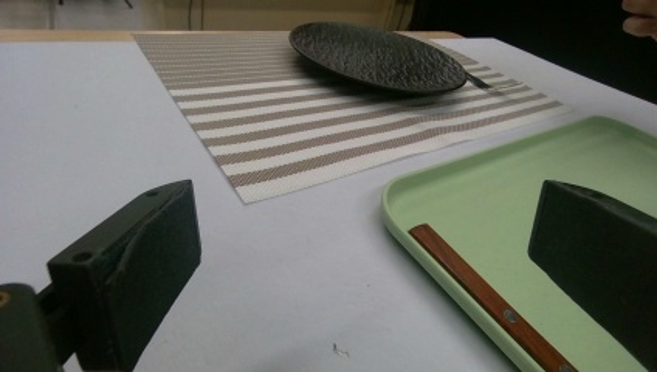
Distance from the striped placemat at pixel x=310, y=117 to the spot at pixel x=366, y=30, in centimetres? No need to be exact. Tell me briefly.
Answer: Around 25 cm, point to point.
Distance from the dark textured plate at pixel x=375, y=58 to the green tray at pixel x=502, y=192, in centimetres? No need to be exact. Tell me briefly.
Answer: Around 25 cm, point to point.
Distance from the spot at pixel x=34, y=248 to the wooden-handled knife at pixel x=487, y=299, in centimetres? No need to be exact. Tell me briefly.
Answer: Around 21 cm, point to point.
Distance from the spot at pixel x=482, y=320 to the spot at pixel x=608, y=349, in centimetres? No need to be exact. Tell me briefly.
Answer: Around 7 cm, point to point.
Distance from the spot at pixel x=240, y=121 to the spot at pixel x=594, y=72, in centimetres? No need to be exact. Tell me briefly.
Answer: Around 121 cm, point to point.
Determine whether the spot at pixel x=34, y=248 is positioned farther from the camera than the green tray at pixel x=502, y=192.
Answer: nope
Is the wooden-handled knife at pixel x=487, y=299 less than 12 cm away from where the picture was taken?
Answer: nope
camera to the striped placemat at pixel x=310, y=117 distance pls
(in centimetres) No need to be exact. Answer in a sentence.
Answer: The striped placemat at pixel x=310, y=117 sits about 29 cm away.
